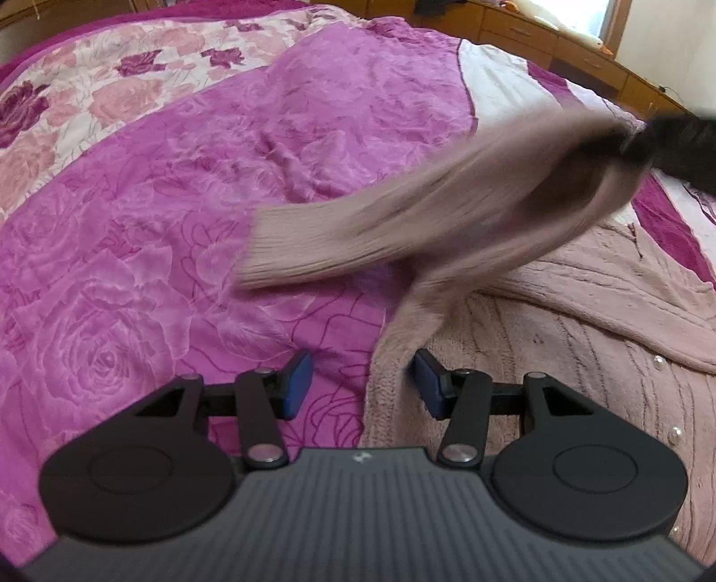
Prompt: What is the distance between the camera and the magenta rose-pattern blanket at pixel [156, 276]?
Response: The camera is separated from the magenta rose-pattern blanket at pixel [156, 276] by 178 millimetres.

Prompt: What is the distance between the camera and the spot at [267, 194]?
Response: The camera is separated from the spot at [267, 194] by 248 millimetres.

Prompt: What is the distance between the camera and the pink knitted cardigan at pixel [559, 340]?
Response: The camera is separated from the pink knitted cardigan at pixel [559, 340] by 183 millimetres.

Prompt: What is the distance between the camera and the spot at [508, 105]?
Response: The camera is separated from the spot at [508, 105] by 520 millimetres.

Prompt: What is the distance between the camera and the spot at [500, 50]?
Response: The camera is separated from the spot at [500, 50] by 1008 millimetres.

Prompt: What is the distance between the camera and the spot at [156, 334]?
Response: The camera is separated from the spot at [156, 334] by 150 millimetres.

